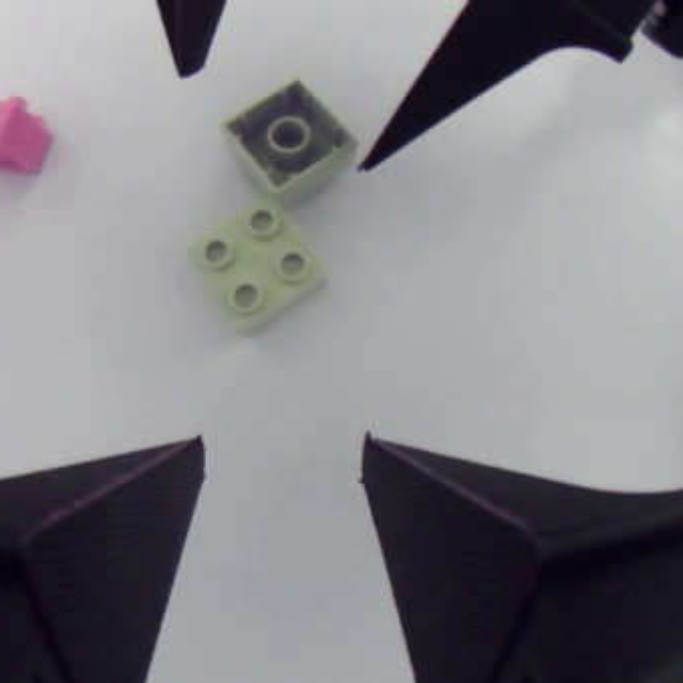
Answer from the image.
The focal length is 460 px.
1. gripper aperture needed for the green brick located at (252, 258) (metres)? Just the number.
0.031
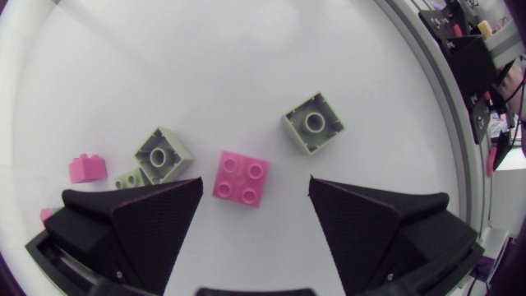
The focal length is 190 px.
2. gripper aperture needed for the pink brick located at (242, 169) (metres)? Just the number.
0.030
